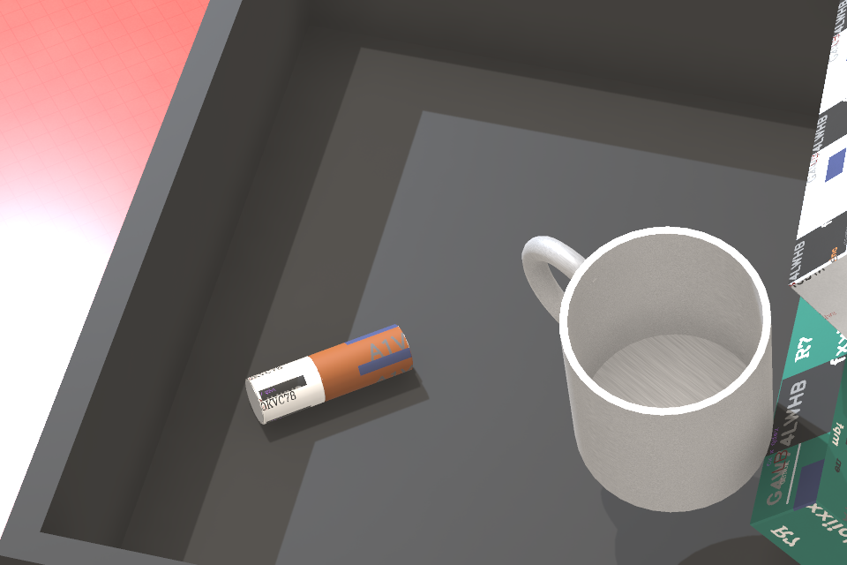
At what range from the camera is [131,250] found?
4.279 ft

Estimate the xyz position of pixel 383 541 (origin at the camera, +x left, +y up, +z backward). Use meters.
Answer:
(0.017, -0.108, -1.358)

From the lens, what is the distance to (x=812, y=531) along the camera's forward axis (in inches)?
50.55

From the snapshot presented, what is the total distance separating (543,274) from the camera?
4.294 ft

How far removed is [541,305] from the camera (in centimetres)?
143.3

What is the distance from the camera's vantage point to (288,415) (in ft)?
4.585

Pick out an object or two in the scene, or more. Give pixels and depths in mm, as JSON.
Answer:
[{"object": "mug", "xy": [663, 352], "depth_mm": 1334}]

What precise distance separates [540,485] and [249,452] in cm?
12.5

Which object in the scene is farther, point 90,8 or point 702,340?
point 90,8

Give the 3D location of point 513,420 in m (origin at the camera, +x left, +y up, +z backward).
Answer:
(-0.038, -0.059, -1.395)

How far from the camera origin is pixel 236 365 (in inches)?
55.67

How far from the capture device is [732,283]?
1.274 metres

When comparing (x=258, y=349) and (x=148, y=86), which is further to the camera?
(x=148, y=86)

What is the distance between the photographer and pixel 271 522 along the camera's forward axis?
1364 millimetres

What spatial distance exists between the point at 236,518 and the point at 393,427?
80 mm

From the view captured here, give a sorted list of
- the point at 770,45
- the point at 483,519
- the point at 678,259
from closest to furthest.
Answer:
the point at 678,259, the point at 483,519, the point at 770,45

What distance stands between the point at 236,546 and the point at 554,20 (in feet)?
0.984

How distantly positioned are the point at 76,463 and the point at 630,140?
35.4cm
